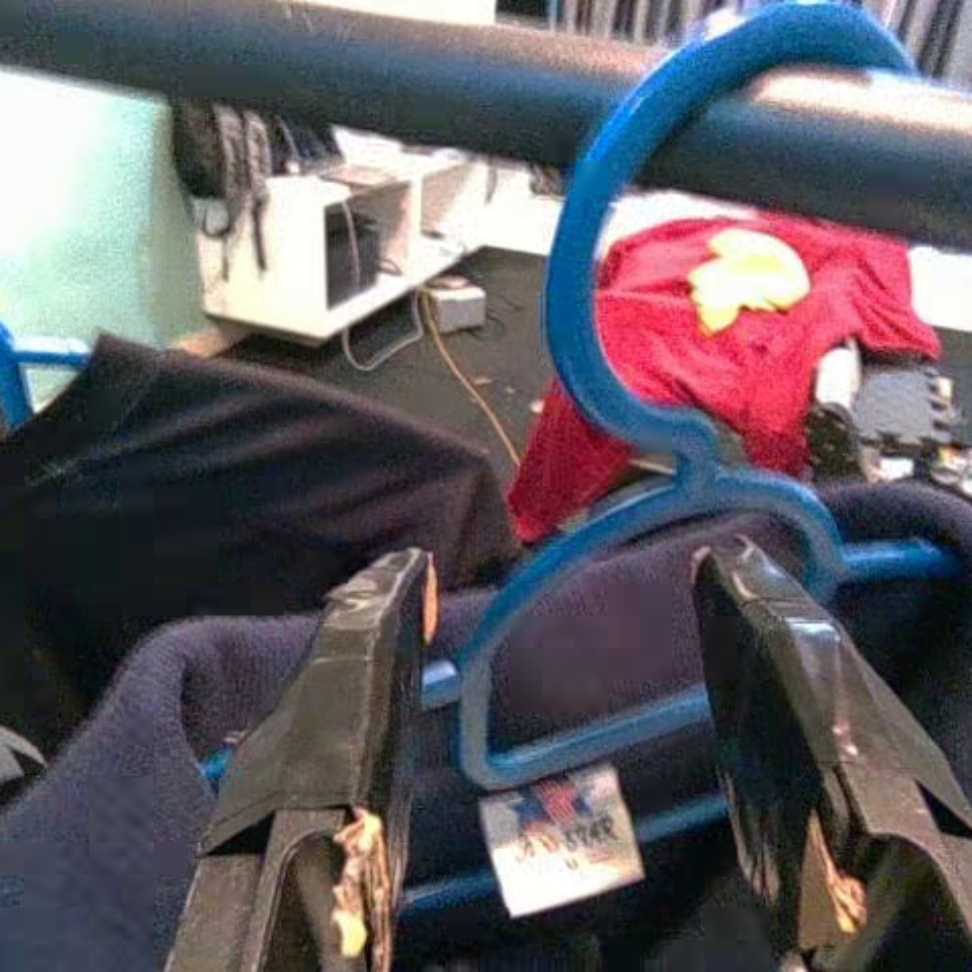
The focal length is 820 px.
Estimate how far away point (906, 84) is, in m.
0.096
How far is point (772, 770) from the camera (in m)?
0.078
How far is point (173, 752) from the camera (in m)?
0.141
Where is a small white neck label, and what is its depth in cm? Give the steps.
Position in the image: (559, 843)
Opposite edges: (491, 861), (631, 821)
Span in the image = √((631 - 491)² + (861 - 821)²) = 146 px
True span ≈ 3.3 cm
Depth = focal length · true span / span in the image = 820 · 3.3 / 146 = 18.5 cm
